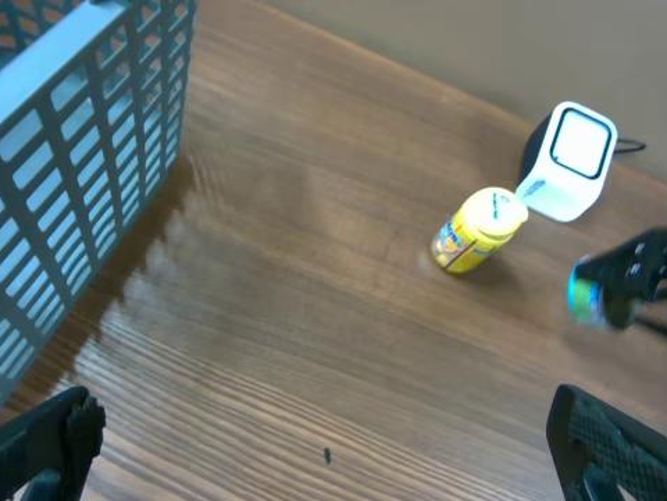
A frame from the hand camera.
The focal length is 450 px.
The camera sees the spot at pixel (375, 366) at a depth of 44.2 centimetres.
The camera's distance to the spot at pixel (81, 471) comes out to 8.8 centimetres.
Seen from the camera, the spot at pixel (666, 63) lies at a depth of 57.7 centimetres.
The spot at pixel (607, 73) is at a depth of 61.0 centimetres.
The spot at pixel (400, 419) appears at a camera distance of 42.4 centimetres.
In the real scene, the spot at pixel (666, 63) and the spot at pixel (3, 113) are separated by 71.0 centimetres, point to point.
